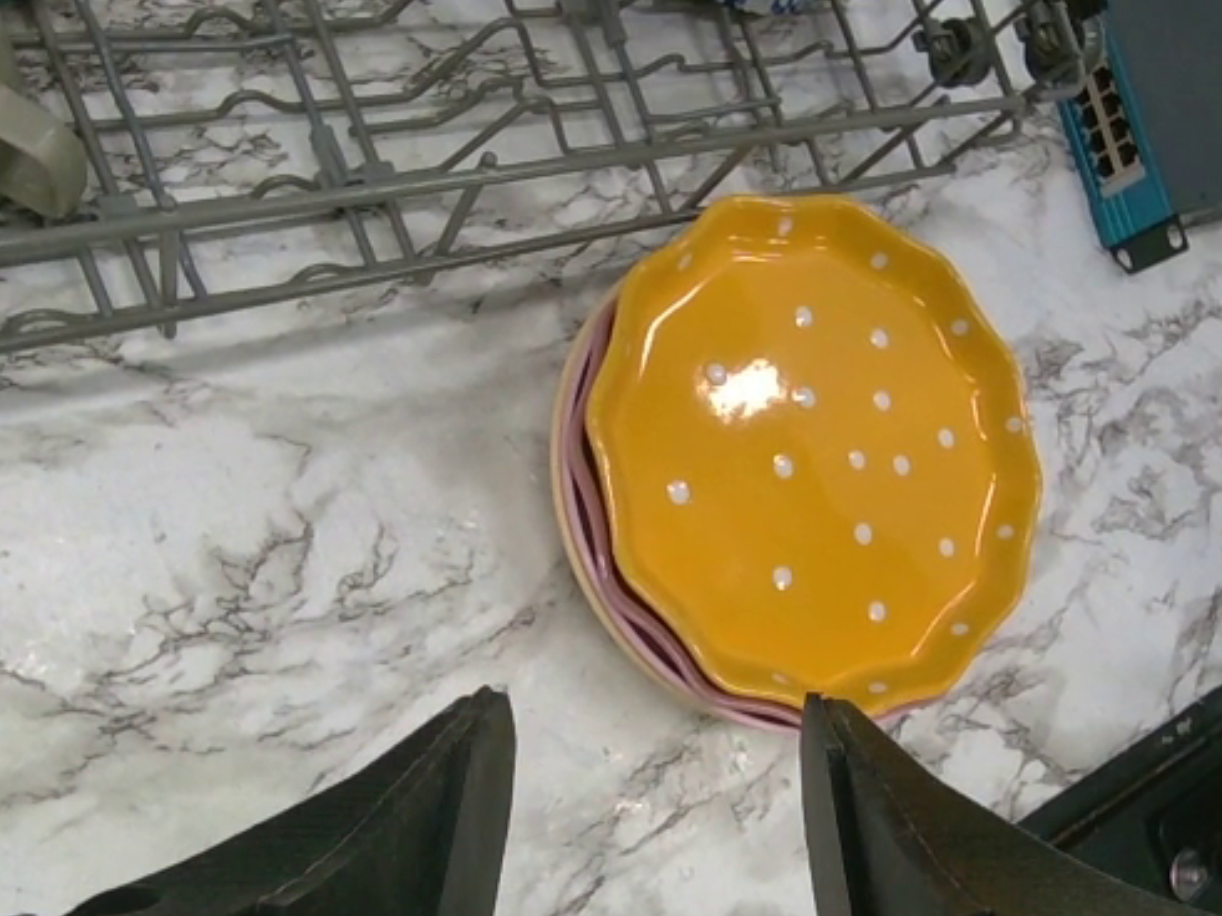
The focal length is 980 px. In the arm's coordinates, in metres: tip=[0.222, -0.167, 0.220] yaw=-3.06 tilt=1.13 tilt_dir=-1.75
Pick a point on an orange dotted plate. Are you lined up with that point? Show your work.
Orange dotted plate: at (810, 434)
Going straight down, the gripper lands at: (380, 754)
Offset right in the picture ≈ 0.140 m
Offset up in the picture ≈ 0.120 m
Picture right, in the arm's axes = (cos(yaw), sin(yaw)) = (cos(-3.06), sin(-3.06)) = (-0.997, -0.082)
Picture up, in the arm's axes = (-sin(yaw), cos(yaw)) = (0.082, -0.997)
Move = offset right * picture right + offset up * picture up = 0.140 * (-0.997, -0.082) + 0.120 * (0.082, -0.997) = (-0.130, -0.131) m
Goal = tip + move = (0.222, -0.167) + (-0.130, -0.131) = (0.092, -0.298) m
Distance to move = sqrt((-0.130)^2 + (-0.131)^2) = 0.185 m
Lined up (within 0.02 m)? 0.185 >= 0.02, so no
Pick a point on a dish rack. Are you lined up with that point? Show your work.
Dish rack: at (297, 143)
Going straight down, the gripper lands at: (380, 754)
Offset right in the picture ≈ -0.043 m
Offset up in the picture ≈ 0.210 m
Picture right, in the arm's axes = (cos(yaw), sin(yaw)) = (cos(-3.06), sin(-3.06)) = (-0.997, -0.082)
Picture up, in the arm's axes = (-sin(yaw), cos(yaw)) = (0.082, -0.997)
Move = offset right * picture right + offset up * picture up = -0.043 * (-0.997, -0.082) + 0.210 * (0.082, -0.997) = (0.060, -0.206) m
Goal = tip + move = (0.222, -0.167) + (0.060, -0.206) = (0.282, -0.373) m
Distance to move = sqrt(0.060^2 + (-0.206)^2) = 0.215 m
Lined up (within 0.02 m)? 0.215 >= 0.02, so no
